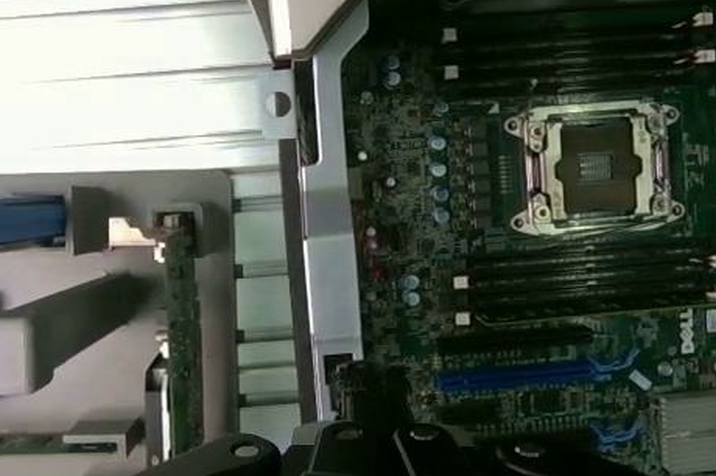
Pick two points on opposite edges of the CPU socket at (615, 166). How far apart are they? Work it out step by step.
True size ≈ 8.2 cm
Opposite edges: (526, 172), (667, 163)
Size in pixels = sqrt((667 - 526)^2 + (172 - 163)^2) = 141 px
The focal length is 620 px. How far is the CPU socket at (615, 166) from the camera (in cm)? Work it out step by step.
Depth = focal length * true size / size in pixels = 620 * 8.2 / 141 = 36.1 cm
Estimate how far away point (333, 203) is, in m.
0.211
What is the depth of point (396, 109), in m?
0.348
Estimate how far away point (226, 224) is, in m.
0.364
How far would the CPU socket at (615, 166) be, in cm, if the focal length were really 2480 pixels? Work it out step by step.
Depth = focal length * true size / size in pixels = 2480 * 8.2 / 141 = 144.2 cm
